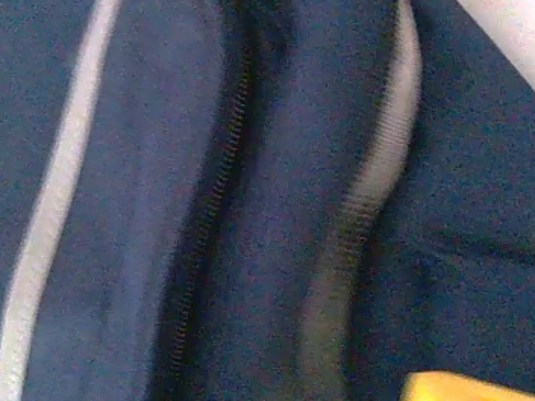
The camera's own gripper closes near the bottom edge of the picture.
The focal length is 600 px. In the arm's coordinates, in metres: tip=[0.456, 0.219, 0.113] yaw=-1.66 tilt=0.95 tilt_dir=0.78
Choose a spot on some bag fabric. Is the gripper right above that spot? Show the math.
Bag fabric: pixel (173, 159)
Where the gripper would land: (304, 372)
Gap right in the image ≈ -0.042 m
Gap up in the image ≈ 0.045 m
Image right, in the arm's axes = (cos(yaw), sin(yaw)) = (cos(-1.66), sin(-1.66)) = (-0.089, -0.996)
Image up, in the arm's axes = (-sin(yaw), cos(yaw)) = (0.996, -0.089)
Move = gap right × image right + gap up × image up = -0.042 × (-0.089, -0.996) + 0.045 × (0.996, -0.089) = (0.049, 0.038) m
Goal = tip + move = (0.456, 0.219) + (0.049, 0.038) = (0.505, 0.257) m
Distance to move = √(0.049² + 0.038²) = 0.062 m
Lined up (within 0.02 m)? 0.062 ≥ 0.02, so no
